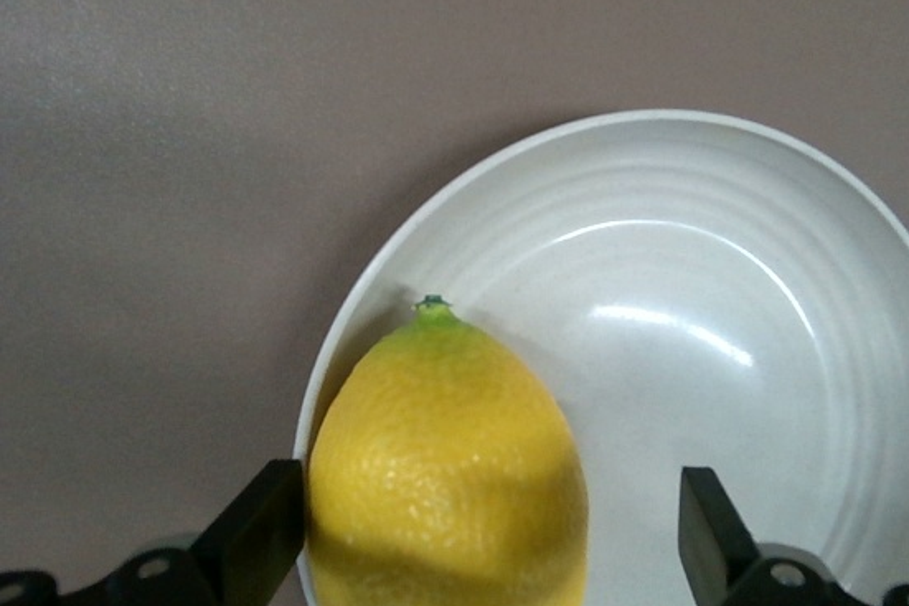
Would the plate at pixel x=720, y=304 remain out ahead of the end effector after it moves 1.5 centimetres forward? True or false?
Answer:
true
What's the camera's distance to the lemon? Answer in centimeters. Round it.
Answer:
about 13 centimetres
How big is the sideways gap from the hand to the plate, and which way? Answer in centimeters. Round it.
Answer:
7 centimetres to the right
